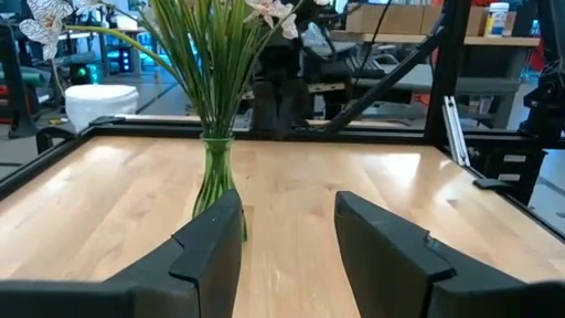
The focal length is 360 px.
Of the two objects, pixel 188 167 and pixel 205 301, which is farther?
pixel 188 167

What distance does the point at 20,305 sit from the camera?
0.110ft

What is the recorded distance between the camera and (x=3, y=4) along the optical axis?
3.262 meters

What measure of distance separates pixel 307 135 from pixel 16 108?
3.485 meters

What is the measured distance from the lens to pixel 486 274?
0.206 ft

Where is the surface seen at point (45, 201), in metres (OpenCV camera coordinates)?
(-0.322, 0.058, 0.463)

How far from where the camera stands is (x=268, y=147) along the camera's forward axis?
27.66 inches

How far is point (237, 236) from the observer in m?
0.090

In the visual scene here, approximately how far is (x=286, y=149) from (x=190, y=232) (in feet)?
2.033

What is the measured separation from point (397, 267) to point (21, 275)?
0.393 meters

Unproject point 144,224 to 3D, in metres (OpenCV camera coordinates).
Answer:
(-0.170, 0.080, 0.428)

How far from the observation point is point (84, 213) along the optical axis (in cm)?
44.3

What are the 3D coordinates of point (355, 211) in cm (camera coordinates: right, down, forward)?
(1.9, 1.3, 9.4)

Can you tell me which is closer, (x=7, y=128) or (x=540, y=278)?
(x=540, y=278)

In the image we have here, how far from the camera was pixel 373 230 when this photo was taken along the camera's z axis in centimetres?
8.3

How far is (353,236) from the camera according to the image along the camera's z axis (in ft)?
0.315

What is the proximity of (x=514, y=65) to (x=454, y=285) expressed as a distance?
320.9 centimetres

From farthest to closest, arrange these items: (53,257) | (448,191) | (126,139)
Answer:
(126,139)
(448,191)
(53,257)

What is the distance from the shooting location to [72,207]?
456 mm

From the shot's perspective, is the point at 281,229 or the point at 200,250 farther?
the point at 281,229

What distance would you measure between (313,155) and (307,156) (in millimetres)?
15

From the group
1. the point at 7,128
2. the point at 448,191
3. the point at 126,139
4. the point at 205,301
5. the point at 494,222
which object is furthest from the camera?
the point at 7,128

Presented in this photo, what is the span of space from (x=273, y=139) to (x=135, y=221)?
14.71 inches
